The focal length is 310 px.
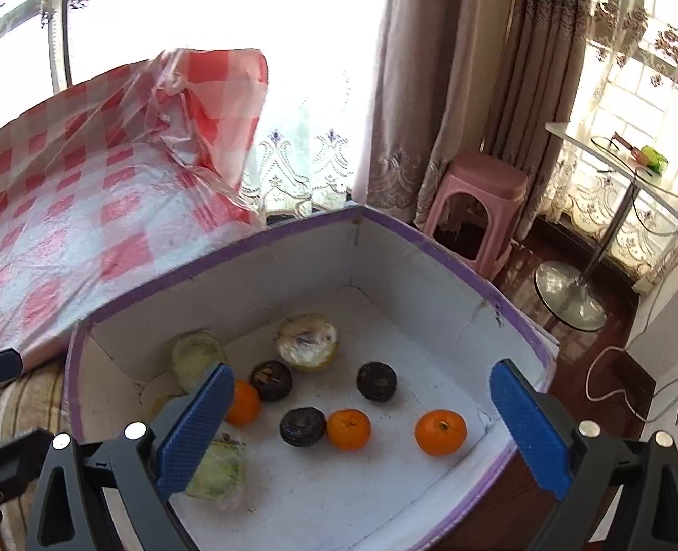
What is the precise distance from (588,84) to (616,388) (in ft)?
4.256

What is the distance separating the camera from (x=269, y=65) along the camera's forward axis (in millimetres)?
764

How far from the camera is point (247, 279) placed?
291 mm

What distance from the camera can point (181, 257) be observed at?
251 millimetres

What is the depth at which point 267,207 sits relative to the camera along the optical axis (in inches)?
46.12

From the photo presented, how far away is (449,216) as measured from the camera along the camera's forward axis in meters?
1.226

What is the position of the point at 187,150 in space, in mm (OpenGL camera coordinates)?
(-201, 162, -352)

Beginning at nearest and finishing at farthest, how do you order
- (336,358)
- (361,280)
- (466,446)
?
(466,446) < (336,358) < (361,280)

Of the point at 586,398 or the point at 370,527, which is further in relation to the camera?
the point at 586,398

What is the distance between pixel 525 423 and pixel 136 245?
328mm

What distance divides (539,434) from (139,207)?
0.404 m

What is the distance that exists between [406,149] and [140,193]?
0.884 m

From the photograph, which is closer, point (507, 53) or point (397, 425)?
point (397, 425)

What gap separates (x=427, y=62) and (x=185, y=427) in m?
1.019

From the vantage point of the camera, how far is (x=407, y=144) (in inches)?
38.58

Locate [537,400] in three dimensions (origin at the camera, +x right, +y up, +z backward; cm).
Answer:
(5.6, -3.6, -7.1)

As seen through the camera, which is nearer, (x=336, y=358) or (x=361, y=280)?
(x=336, y=358)

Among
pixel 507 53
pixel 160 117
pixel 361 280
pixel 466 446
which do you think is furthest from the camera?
pixel 507 53

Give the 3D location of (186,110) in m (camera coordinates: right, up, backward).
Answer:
(-0.206, 0.217, -0.336)

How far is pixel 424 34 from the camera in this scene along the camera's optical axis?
0.692 metres

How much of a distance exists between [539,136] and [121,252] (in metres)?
1.419

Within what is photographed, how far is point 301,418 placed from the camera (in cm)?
24.4

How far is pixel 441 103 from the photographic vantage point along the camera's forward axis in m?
0.860
